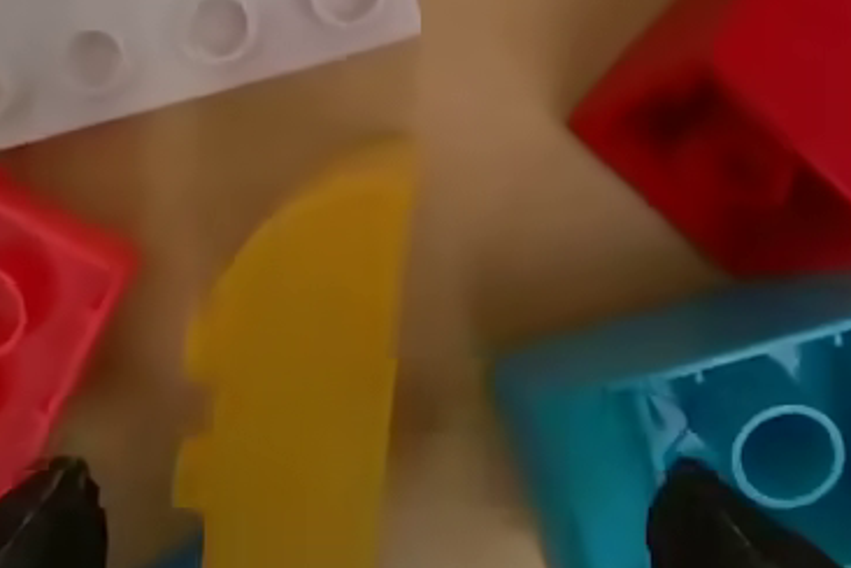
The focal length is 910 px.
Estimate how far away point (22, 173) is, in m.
0.131
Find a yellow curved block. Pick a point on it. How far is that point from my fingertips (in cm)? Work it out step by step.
Where the fingertips would meet: pixel (371, 511), depth ~ 9.5 cm
Yellow curved block: pixel (312, 408), depth ~ 10.2 cm
Ahead = object depth - fingertip depth = 10.2 - 9.5 = 0.7 cm
Right of the fingertips ~ -0.7 cm
Down from the fingertips ~ -0.9 cm
Total distance = sqrt(ahead**2 + right**2 + down**2) = sqrt(0.7**2 + (-0.7)**2 + (-0.9)**2) = 1.3 cm
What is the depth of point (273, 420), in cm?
10.3
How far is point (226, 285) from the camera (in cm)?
10.3
